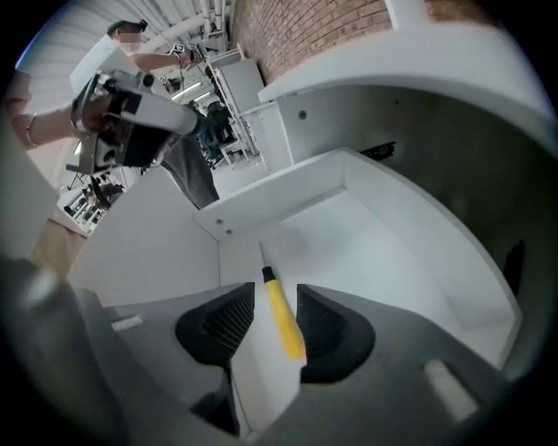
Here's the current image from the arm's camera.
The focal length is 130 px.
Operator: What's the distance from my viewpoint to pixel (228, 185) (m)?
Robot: Around 1.705 m
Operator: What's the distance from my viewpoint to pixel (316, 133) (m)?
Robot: Around 0.209 m
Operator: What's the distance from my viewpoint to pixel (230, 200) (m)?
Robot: Around 0.213 m
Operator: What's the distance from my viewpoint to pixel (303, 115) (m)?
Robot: Around 0.183 m
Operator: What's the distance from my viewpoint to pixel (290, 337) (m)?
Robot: Around 0.123 m
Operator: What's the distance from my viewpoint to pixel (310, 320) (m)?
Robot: Around 0.082 m
